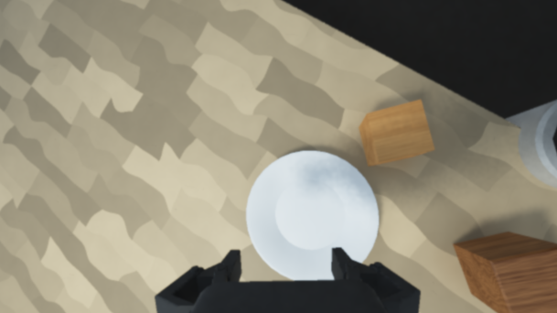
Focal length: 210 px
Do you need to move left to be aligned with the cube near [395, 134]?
Nope
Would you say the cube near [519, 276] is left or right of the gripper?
right
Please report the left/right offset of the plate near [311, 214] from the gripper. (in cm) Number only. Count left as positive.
-3.0
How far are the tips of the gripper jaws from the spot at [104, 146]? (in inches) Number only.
12.9
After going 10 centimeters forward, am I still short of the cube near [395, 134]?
Nope
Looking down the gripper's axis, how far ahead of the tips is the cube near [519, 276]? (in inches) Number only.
0.5
